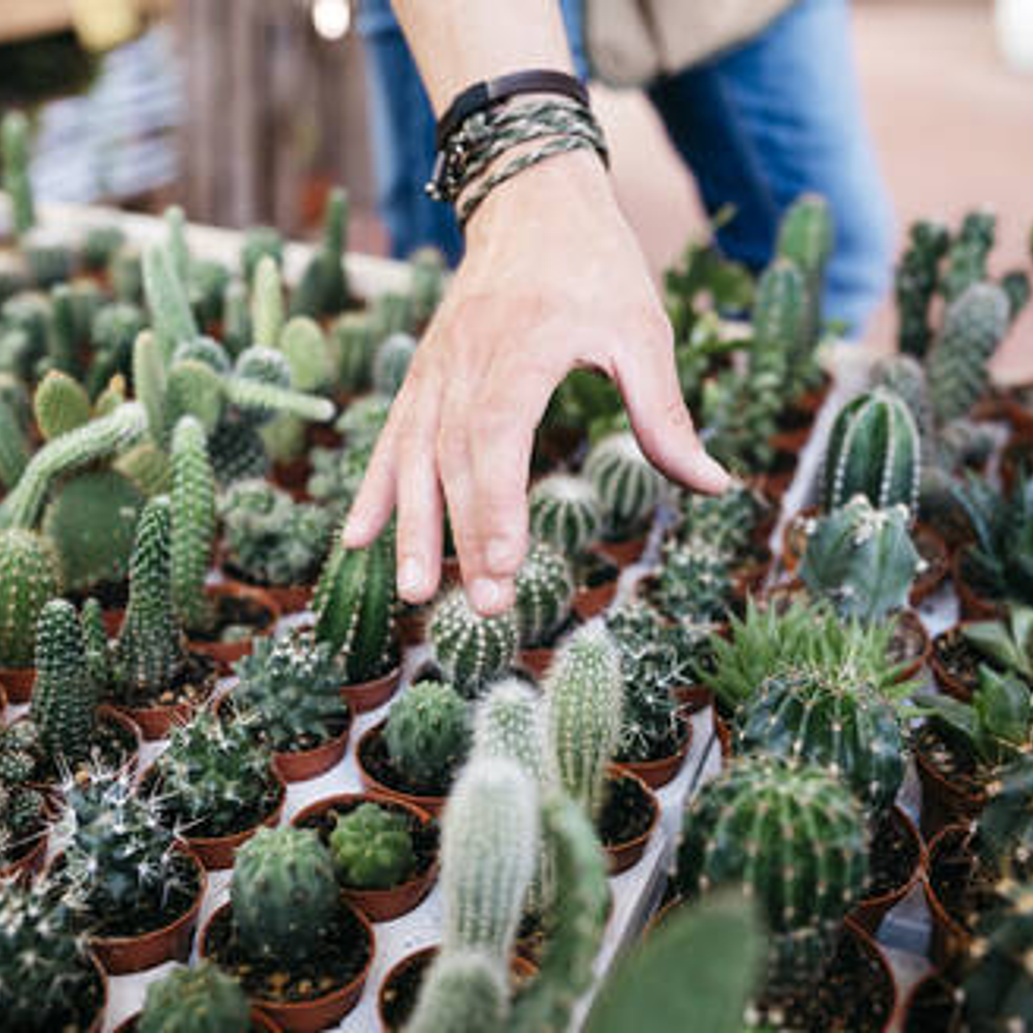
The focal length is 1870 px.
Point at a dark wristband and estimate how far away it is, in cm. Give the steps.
Pixel: (505, 92)
Opposite edges: (436, 127), (584, 83)
Apparent size = sqrt((584 - 436)^2 + (127 - 83)^2) = 154 px
Actual size ≈ 6.2 cm
Distance = focal length * actual size / apparent size = 1870 * 6.2 / 154 = 75.3 cm
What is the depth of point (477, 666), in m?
0.740
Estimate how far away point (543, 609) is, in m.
0.776
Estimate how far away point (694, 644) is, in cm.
76.4
